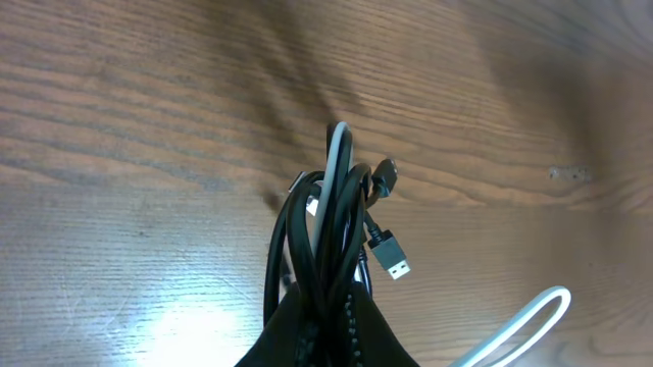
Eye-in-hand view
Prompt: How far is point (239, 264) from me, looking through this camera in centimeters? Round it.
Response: ~26cm.

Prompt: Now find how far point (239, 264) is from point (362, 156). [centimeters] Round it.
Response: ~14cm.

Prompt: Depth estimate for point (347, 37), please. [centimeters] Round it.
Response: ~28cm.

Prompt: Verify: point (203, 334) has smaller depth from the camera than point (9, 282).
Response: No.

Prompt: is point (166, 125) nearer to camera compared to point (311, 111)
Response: Yes.

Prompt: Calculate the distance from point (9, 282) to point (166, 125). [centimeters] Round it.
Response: ~14cm.

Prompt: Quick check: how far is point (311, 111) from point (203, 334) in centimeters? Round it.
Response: ~20cm.

